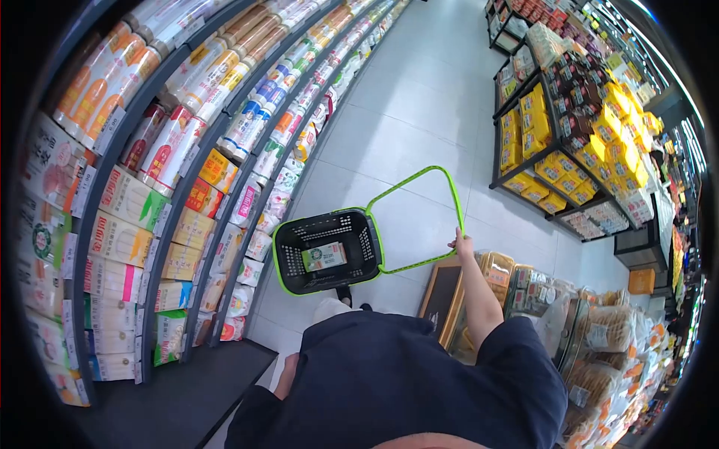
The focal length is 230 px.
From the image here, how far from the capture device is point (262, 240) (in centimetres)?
131.6

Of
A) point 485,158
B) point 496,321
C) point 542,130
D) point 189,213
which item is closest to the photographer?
point 496,321

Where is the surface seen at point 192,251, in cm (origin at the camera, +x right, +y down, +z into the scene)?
(-64.8, 10.7, 67.4)

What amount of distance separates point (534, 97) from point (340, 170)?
5.694ft

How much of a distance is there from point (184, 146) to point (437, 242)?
159.4 centimetres

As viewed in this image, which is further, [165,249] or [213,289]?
[213,289]

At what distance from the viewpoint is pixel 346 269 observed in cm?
144.2

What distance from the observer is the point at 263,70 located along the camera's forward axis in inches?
25.43

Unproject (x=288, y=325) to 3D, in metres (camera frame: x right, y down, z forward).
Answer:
(-0.585, 0.774, 1.539)

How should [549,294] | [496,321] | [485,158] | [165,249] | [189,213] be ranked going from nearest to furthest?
[496,321], [165,249], [549,294], [189,213], [485,158]

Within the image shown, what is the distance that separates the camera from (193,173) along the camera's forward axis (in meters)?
0.534

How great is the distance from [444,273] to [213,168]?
1.311 metres

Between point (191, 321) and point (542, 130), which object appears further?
point (542, 130)

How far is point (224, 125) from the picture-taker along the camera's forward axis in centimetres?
59.6

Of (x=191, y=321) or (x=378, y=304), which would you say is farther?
(x=378, y=304)

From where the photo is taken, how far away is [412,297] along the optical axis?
1553 millimetres

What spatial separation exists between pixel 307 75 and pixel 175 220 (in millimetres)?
975

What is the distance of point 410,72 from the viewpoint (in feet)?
6.525

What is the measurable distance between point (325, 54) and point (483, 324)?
4.862 feet

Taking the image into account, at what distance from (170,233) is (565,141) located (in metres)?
1.854

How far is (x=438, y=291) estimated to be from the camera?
4.198 ft

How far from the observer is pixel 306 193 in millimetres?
1607

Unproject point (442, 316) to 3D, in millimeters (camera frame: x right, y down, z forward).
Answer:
(419, 510, 1124)
